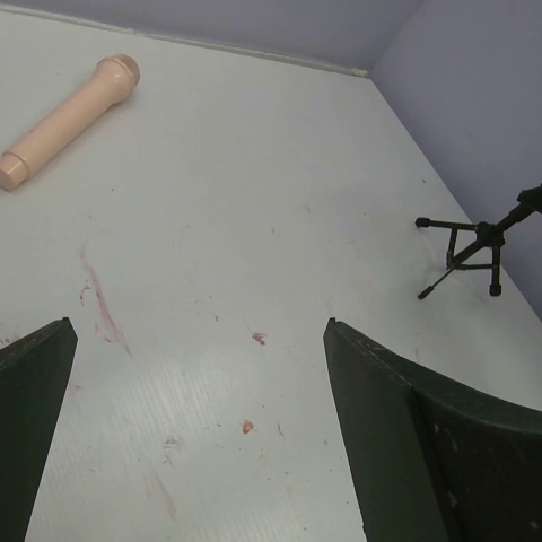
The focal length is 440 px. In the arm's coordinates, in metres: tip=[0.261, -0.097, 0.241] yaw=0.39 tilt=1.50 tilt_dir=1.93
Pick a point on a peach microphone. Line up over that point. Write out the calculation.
Peach microphone: at (115, 78)
Spot straight below the gripper: (70, 466)
Offset right in the picture ~ -0.036 m (measured parallel to the ground, though from here the point appears right of the landing spot)
Offset up in the picture ~ 0.393 m
Picture right, in the arm's axes = (cos(yaw), sin(yaw)) = (cos(0.39), sin(0.39)) = (0.925, 0.380)
Picture up, in the arm's axes = (-sin(yaw), cos(yaw)) = (-0.380, 0.925)
Move = offset right * picture right + offset up * picture up = -0.036 * (0.925, 0.380) + 0.393 * (-0.380, 0.925) = (-0.183, 0.350) m
Goal = tip + move = (0.261, -0.097) + (-0.183, 0.350) = (0.078, 0.253) m
Length of the move = sqrt((-0.183)**2 + 0.350**2) = 0.395 m
Lined up before moving (within 0.02 m)? 0.395 >= 0.02, so no
